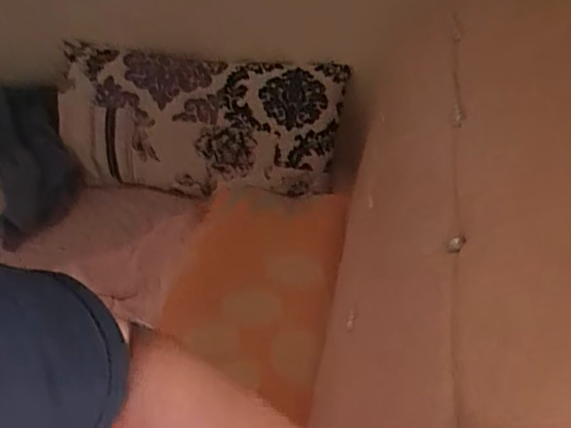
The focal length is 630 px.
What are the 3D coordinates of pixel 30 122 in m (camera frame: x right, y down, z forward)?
(-0.565, -0.204, 1.372)

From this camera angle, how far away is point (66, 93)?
140.5 cm

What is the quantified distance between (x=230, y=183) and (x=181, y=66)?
280 millimetres

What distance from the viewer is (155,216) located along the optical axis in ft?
4.393

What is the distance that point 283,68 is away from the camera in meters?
1.301

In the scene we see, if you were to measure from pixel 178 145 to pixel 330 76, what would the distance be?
0.348 m

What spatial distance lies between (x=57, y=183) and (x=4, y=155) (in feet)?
0.566

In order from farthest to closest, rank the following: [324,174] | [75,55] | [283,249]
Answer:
[75,55], [324,174], [283,249]

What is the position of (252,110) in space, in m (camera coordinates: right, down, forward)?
(-0.069, -0.217, 1.310)

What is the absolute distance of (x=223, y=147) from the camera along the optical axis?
4.225ft

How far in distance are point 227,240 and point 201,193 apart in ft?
0.647

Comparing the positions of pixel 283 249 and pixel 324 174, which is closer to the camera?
pixel 283 249

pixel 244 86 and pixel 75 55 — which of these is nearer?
pixel 244 86

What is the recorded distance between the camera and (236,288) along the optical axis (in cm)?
112.1

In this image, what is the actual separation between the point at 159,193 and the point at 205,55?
1.011ft

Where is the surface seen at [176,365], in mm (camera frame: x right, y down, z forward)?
(-66, 92, 377)

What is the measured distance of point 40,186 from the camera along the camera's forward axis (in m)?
1.325

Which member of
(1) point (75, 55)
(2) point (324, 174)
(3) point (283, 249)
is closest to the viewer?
(3) point (283, 249)

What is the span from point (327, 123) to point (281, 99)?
107 millimetres

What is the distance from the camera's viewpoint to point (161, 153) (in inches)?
51.28

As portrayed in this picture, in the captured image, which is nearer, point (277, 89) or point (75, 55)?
point (277, 89)

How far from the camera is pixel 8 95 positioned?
1441 mm

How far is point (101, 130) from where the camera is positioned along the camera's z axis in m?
1.352
